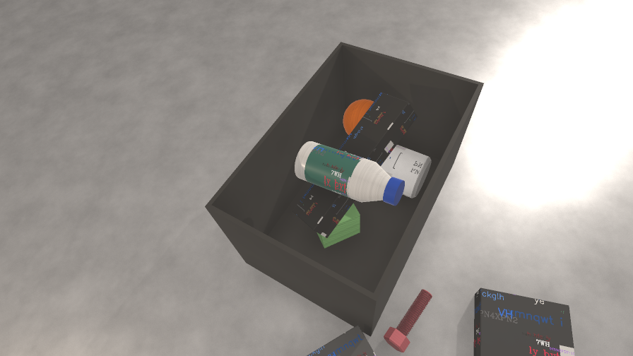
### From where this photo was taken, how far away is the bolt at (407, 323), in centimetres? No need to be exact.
About 44 cm.

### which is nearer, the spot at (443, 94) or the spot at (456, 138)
The spot at (456, 138).

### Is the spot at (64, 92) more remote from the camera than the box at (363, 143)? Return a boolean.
True

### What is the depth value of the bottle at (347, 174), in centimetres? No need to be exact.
About 41 cm.

